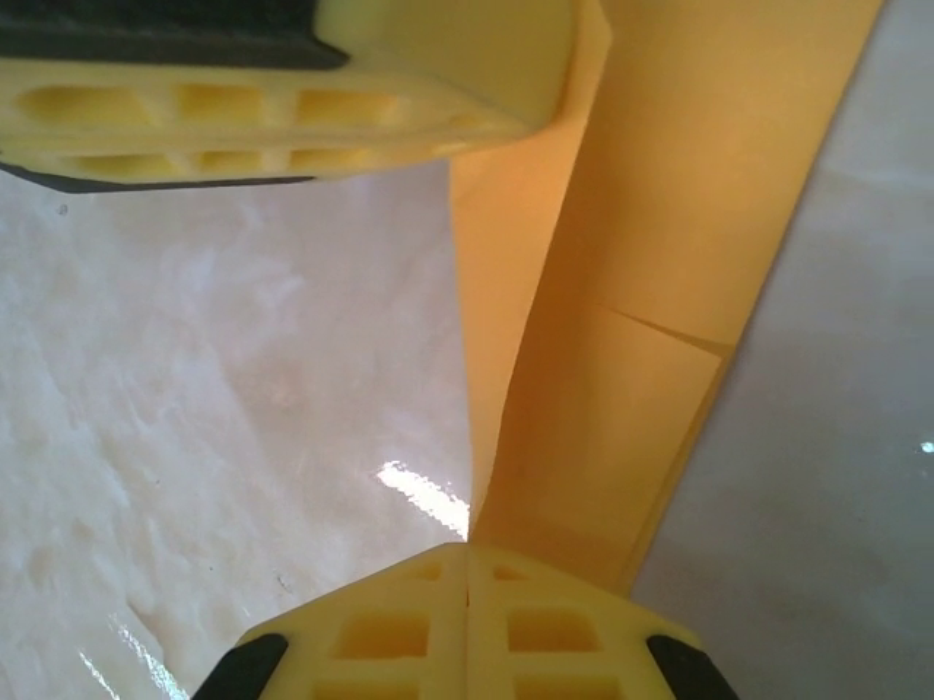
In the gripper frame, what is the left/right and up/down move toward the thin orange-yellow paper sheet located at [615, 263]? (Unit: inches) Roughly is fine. right by 1 / up by 2
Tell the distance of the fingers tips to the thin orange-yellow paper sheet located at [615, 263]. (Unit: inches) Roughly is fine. 2
